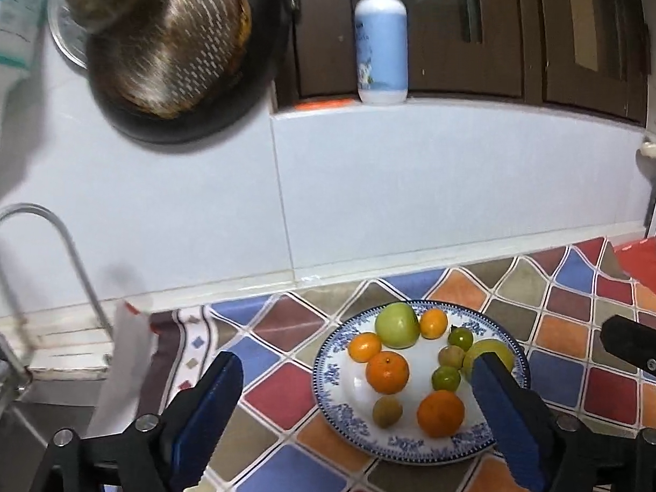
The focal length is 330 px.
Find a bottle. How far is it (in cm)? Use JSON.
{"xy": [380, 14], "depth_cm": 28.4}
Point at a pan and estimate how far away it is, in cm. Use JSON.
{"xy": [242, 65], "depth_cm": 25.2}
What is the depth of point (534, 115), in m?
0.370
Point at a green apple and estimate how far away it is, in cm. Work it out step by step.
Location: (398, 327)
Opposite edges: (375, 325), (419, 325)
Size in pixels = 419 - 375 = 44 px
Physical size ≈ 4.7 cm
Distance = focal length × physical size / size in pixels = 330 × 4.7 / 44 = 35.2 cm
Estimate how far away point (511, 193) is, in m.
0.422
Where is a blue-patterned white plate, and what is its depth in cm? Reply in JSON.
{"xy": [344, 393], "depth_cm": 30.1}
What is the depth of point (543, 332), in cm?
35.9
